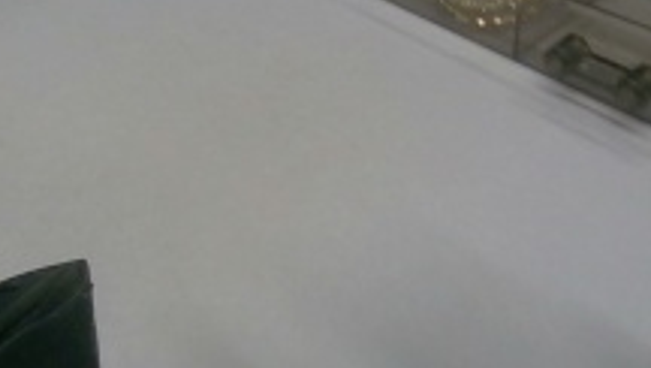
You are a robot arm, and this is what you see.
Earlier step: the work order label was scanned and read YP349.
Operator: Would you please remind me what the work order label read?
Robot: It read YP349.
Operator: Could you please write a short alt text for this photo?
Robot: A blurry, tilted view of a mostly bare white surface, with a dark shape in the lower left corner and a few items beyond its edge at the top right.
Operator: Guess how far the spot at pixel 342,194 is from the lens. Answer in a sentence.
Robot: In this image, the depth of the spot at pixel 342,194 is roughly 19.8cm.
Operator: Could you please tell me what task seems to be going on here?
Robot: No particular task can be made out, as the camera is simply looking over a mostly empty area.
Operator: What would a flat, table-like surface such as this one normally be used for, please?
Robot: It would normally be used for setting things down or working on them.
